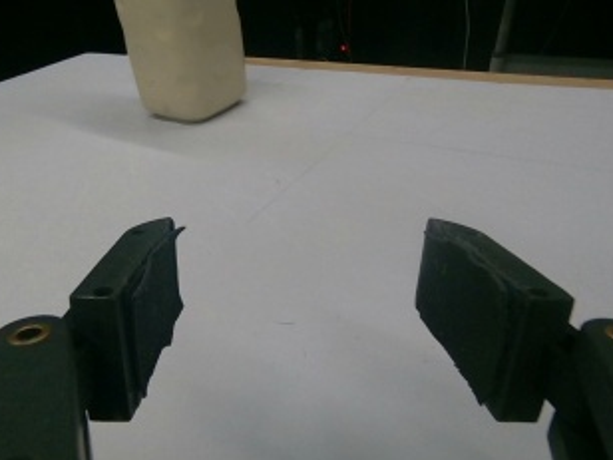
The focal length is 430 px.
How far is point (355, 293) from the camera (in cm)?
19.0
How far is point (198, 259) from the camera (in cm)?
22.1
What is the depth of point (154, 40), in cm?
33.6
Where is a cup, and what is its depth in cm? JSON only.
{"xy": [184, 60], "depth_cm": 33.8}
